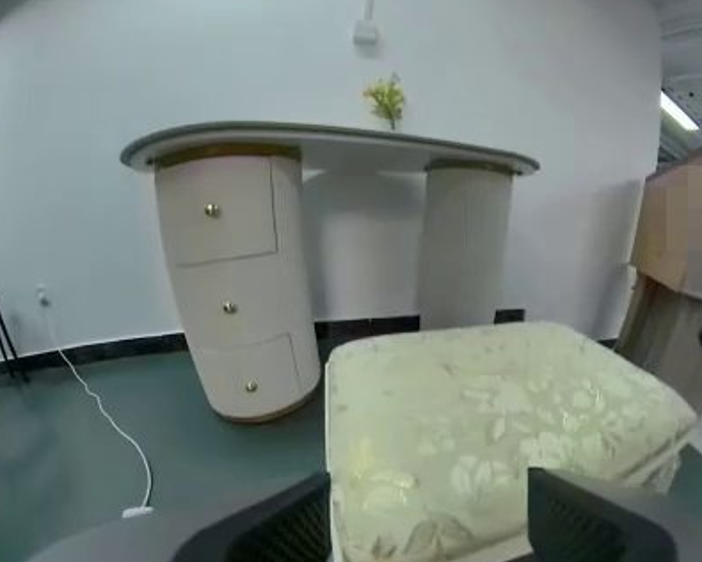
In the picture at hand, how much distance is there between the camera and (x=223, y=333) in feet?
2.192

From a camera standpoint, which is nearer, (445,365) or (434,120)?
(445,365)

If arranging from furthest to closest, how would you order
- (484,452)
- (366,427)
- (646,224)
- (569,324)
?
1. (569,324)
2. (646,224)
3. (366,427)
4. (484,452)

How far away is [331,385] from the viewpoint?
0.245 meters

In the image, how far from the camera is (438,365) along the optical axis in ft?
0.735

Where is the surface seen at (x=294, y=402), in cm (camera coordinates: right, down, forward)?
(-18.8, 35.8, 78.1)

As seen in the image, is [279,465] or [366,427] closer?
[366,427]

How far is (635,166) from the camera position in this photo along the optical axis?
3.504 feet

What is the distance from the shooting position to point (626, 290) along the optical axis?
1.279 metres

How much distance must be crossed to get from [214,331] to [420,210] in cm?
89.1

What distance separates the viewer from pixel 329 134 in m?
0.596

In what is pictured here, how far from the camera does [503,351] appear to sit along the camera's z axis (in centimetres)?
23.4

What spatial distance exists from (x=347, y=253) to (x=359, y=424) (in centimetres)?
102.8

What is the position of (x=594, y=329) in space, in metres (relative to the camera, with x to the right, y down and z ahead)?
(1.664, 0.261, 1.342)

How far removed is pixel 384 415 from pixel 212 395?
770 millimetres

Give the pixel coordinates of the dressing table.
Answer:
(329,160)

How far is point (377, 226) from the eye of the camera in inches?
45.47

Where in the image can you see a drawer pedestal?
[228, 310]

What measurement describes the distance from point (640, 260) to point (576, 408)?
166.2cm
